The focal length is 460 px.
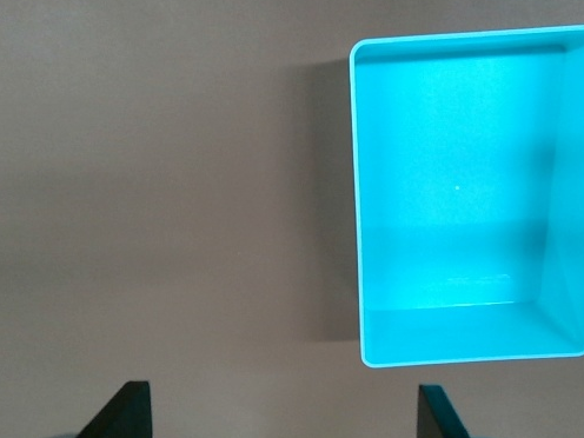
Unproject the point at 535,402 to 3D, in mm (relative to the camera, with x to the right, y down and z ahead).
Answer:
(321, 242, 574)

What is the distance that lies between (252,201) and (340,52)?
18.5 centimetres

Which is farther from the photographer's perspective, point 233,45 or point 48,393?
point 48,393

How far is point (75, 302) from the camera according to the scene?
0.567 metres

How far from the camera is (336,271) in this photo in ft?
1.756

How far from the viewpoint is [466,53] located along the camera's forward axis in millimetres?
455

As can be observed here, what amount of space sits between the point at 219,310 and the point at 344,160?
236 mm

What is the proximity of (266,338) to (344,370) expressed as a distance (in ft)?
0.356

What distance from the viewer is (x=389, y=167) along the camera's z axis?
497 millimetres

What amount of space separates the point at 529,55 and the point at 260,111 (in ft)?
0.923

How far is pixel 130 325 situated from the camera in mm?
573

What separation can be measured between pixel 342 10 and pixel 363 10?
0.021 m

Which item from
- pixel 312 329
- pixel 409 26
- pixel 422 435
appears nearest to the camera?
pixel 422 435

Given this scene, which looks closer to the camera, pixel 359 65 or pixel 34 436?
pixel 359 65

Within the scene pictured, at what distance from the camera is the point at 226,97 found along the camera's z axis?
1.587 ft

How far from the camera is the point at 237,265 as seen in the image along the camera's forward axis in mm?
540

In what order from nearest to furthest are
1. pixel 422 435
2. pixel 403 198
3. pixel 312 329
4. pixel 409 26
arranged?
pixel 422 435 → pixel 409 26 → pixel 403 198 → pixel 312 329

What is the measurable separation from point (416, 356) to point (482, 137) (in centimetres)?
24.2

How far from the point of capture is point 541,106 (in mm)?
466

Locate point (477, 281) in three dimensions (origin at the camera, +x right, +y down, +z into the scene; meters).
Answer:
(0.221, 0.075, 0.528)

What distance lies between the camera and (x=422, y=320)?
1.696ft

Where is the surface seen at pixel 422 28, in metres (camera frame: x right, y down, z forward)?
(0.130, -0.190, 0.451)

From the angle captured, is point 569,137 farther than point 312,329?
No
